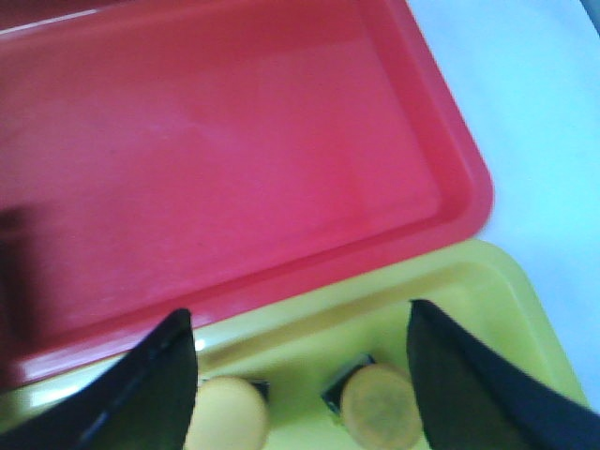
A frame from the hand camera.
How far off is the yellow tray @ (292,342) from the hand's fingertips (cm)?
Approximately 17.4 cm
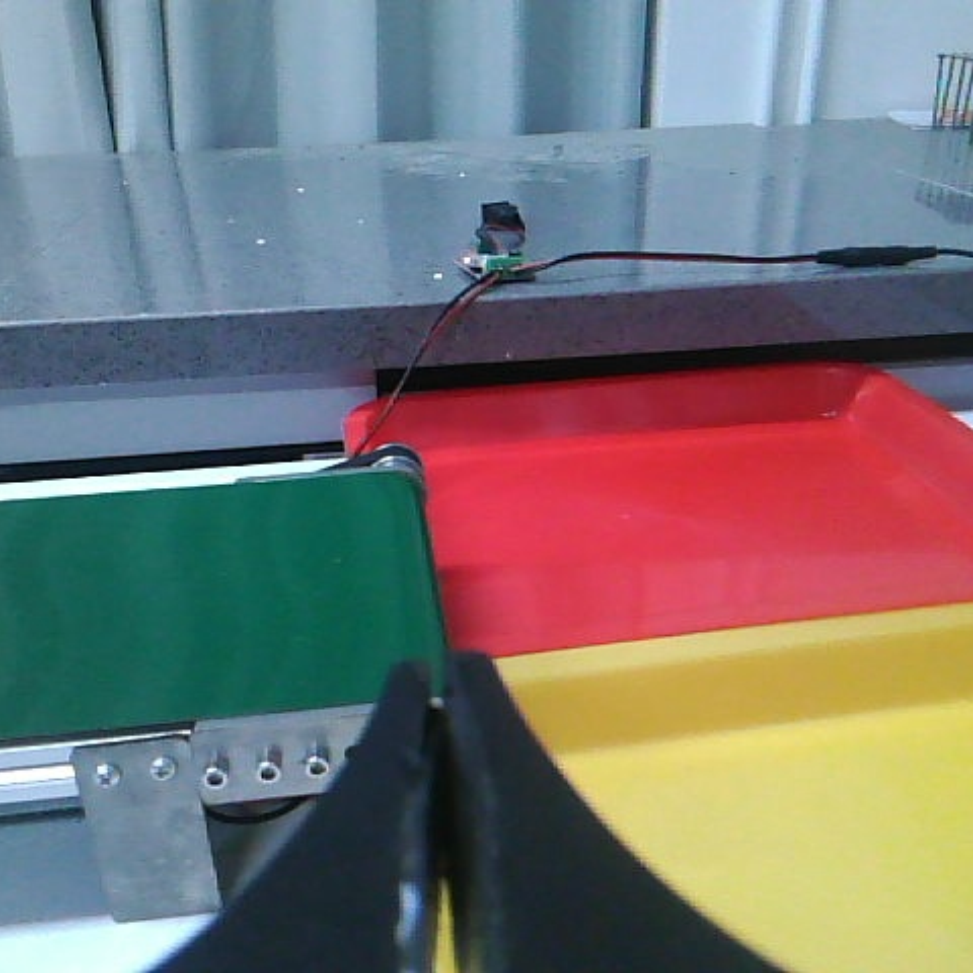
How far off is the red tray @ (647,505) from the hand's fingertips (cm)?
Approximately 42.8 cm
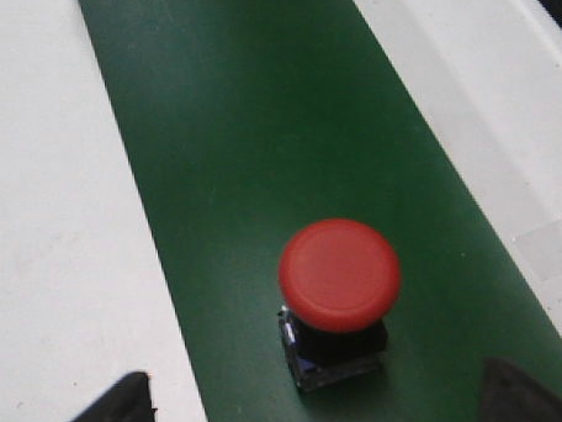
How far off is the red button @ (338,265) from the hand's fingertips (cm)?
Approximately 7.4 cm
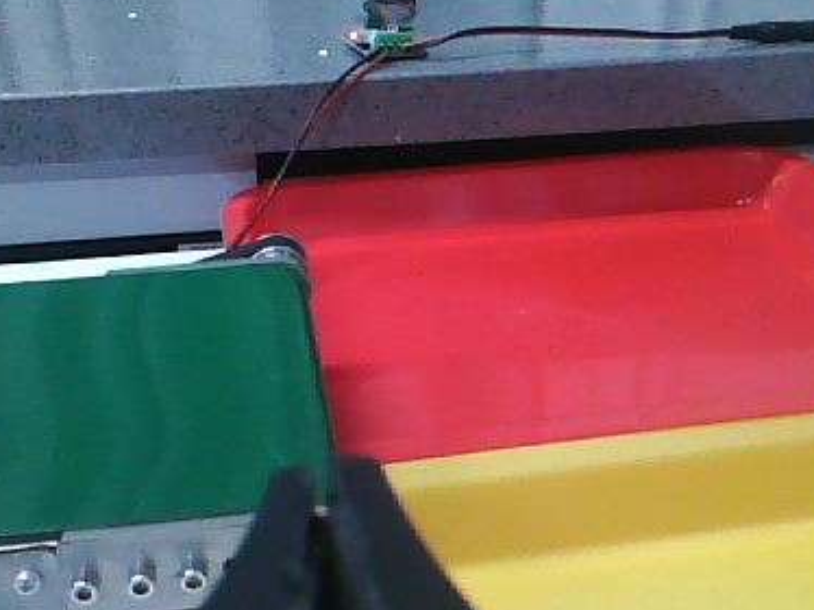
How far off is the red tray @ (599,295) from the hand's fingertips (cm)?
Approximately 43.9 cm
